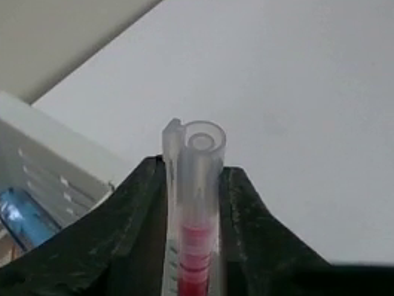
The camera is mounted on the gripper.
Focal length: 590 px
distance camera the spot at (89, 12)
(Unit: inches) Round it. Around 19 in
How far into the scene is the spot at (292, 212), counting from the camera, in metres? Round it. Around 0.41 m
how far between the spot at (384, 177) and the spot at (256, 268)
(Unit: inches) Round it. Around 15 in
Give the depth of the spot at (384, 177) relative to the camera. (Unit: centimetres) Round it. Around 44 cm
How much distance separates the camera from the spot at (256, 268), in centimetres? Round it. Around 8 cm
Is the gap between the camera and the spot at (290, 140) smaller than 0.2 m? No
